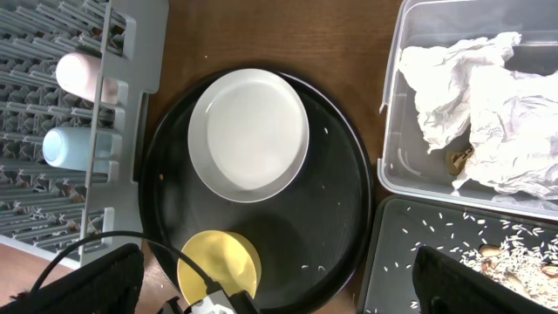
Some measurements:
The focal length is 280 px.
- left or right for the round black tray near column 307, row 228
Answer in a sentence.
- The side of the gripper that the round black tray near column 307, row 228 is on is the right.
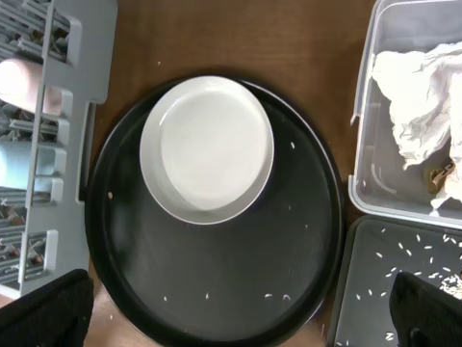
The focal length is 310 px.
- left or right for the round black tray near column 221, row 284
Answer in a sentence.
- The side of the gripper that the round black tray near column 221, row 284 is on is the left.
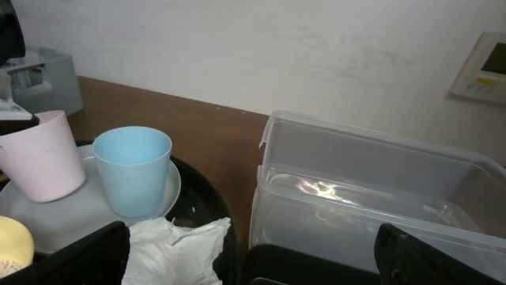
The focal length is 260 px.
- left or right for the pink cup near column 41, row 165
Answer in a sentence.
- The side of the gripper that the pink cup near column 41, row 165 is on is the left.
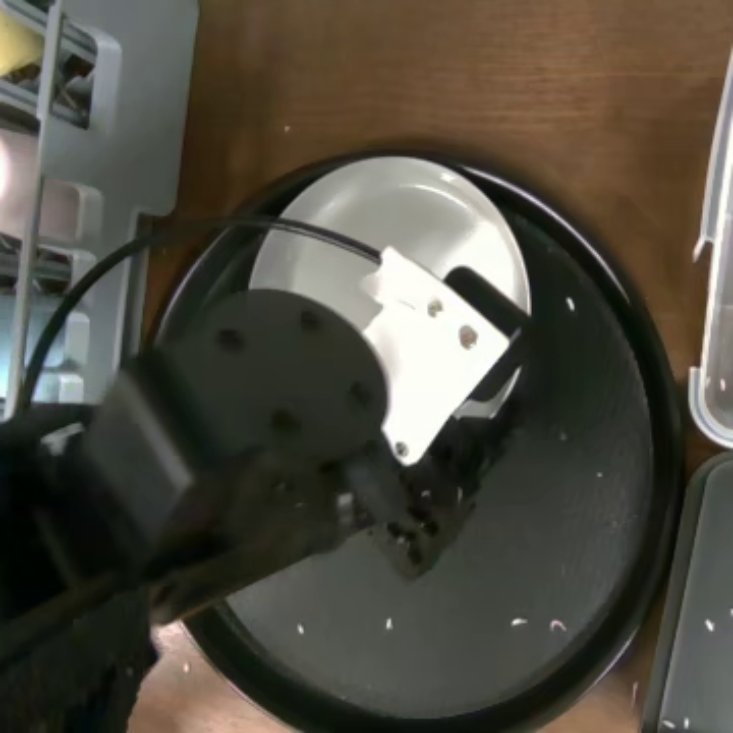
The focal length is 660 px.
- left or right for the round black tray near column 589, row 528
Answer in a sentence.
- The side of the gripper that the round black tray near column 589, row 528 is on is the right.
